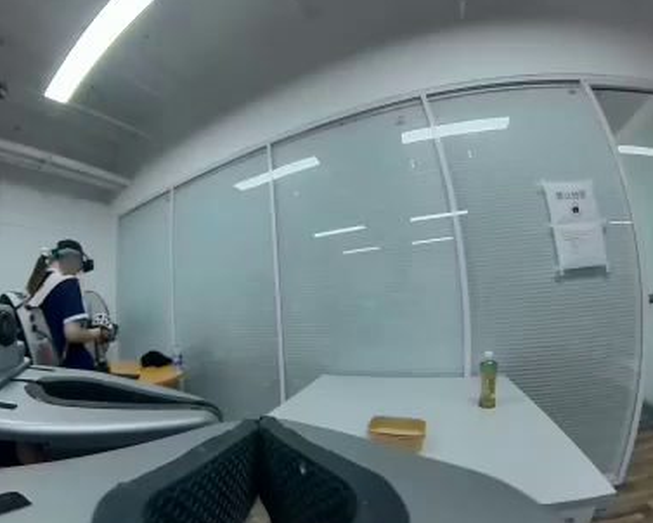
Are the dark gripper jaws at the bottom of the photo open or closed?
The gripper jaws appear to be closed, meeting at their tips.

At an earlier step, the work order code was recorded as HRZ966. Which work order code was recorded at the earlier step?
HRZ966

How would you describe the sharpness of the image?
Somewhat soft and low in detail.

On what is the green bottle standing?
The green bottle is standing on the white table.

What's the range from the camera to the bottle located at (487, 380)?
0.89 m.

